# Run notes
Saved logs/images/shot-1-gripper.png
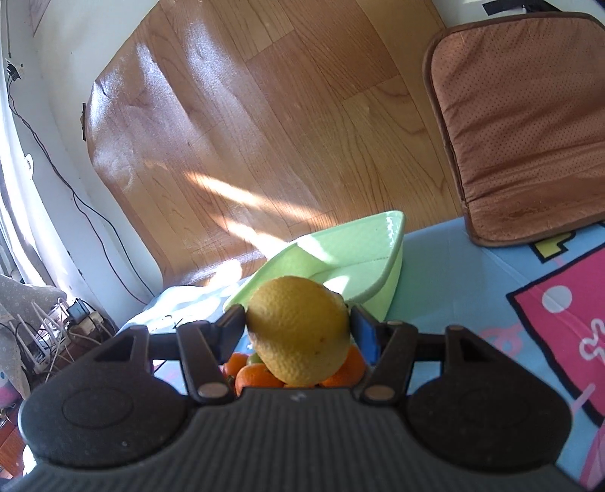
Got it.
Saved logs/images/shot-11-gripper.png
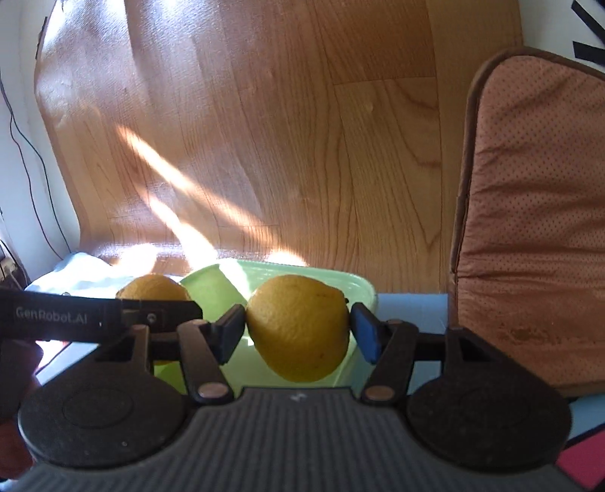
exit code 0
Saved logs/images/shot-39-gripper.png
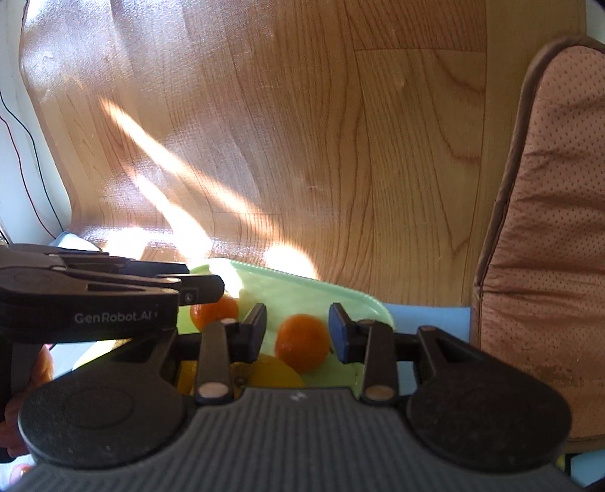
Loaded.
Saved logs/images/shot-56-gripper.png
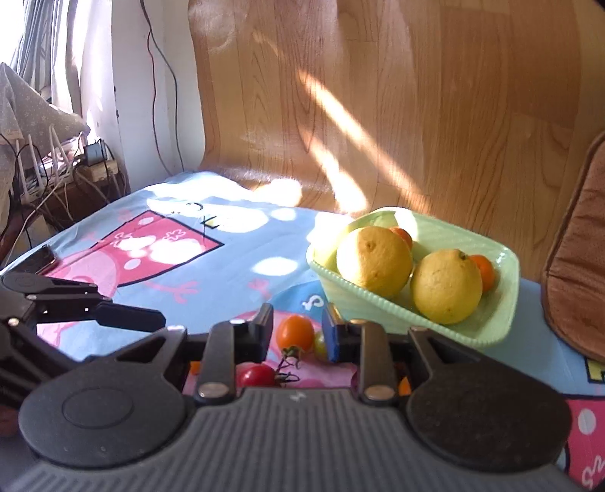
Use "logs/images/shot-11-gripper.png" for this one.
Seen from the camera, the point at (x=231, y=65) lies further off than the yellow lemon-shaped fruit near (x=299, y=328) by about 114 millimeters.
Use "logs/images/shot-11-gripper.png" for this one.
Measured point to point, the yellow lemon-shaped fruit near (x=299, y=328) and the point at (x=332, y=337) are 15 millimeters apart.
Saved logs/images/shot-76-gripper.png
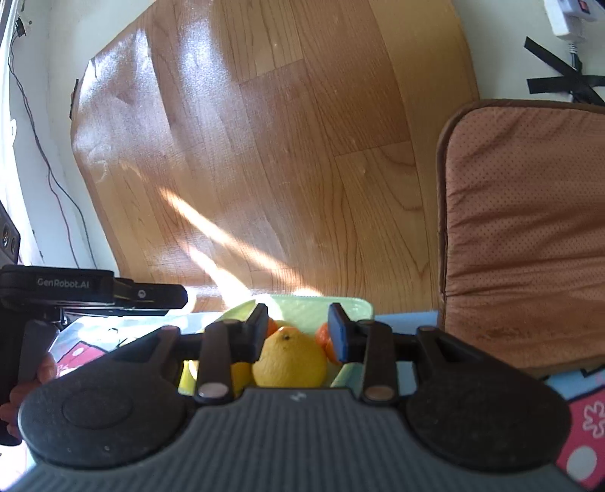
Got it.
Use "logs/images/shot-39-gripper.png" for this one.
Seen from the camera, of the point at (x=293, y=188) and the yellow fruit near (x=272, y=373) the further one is the point at (x=293, y=188).
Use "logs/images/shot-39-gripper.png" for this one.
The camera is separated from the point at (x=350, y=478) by 33 millimeters.
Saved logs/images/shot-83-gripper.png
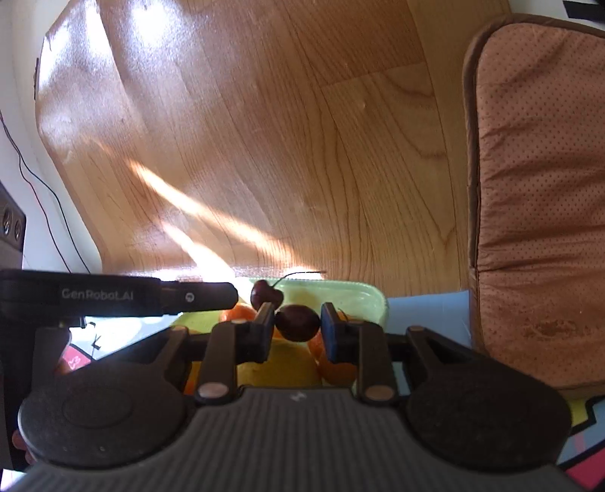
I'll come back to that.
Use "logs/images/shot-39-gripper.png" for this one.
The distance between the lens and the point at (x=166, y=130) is 254 millimeters.
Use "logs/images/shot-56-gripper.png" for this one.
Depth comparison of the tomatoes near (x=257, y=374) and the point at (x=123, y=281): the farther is the point at (x=123, y=281).
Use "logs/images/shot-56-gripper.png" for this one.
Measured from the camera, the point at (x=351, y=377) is 182 millimeters away.
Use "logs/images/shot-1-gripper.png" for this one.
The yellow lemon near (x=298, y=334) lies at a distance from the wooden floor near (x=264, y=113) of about 352 millimeters.
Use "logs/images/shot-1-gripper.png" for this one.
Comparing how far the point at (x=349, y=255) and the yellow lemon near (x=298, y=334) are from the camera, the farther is the point at (x=349, y=255).
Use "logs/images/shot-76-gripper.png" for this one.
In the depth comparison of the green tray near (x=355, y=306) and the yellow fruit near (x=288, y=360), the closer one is the yellow fruit.
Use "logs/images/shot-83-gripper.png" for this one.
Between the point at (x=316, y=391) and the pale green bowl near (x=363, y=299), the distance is 141 millimeters.
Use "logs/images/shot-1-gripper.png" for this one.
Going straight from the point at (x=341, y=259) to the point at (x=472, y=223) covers 175 millimeters.
